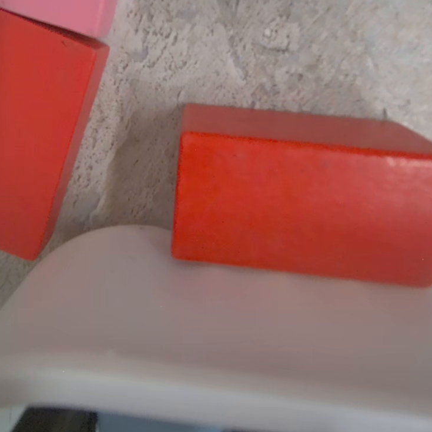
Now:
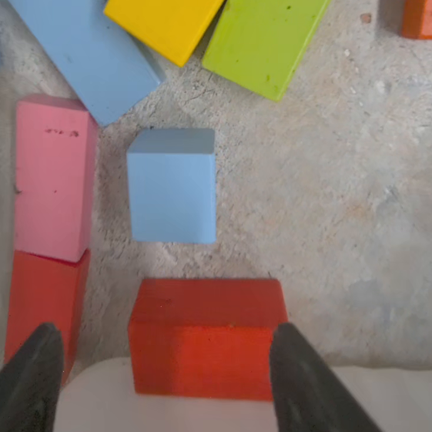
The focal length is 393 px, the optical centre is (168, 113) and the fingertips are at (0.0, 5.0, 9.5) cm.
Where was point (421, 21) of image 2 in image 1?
out of view
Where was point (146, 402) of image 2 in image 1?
[187, 277]
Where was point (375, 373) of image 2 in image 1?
out of view
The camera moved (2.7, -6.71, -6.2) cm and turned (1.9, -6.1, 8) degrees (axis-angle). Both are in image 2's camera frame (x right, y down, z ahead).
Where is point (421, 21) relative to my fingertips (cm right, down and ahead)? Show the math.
Match in image 1: out of view, so can't triangulate
Depth ≈ 12.3 cm
Right of the camera ≈ 7.9 cm
Down from the camera ≈ -2.7 cm
From the fingertips = (right, down, depth) − fingertips = (7.9, -2.7, 12.3) − (0.0, 5.0, 9.5) = (7.9, -7.7, 2.8) cm
Between the fingers? no
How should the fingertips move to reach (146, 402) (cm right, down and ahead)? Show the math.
Match in image 1: (187, 277)
Lens distortion: small, but non-square pixels can throw off triangulation
Depth ≈ 14.7 cm
Right of the camera ≈ -0.8 cm
Down from the camera ≈ 10.1 cm
From the fingertips = (right, down, depth) − fingertips = (-0.8, 10.1, 14.7) − (0.0, 5.0, 9.5) = (-0.8, 5.1, 5.2) cm
Between the fingers? no
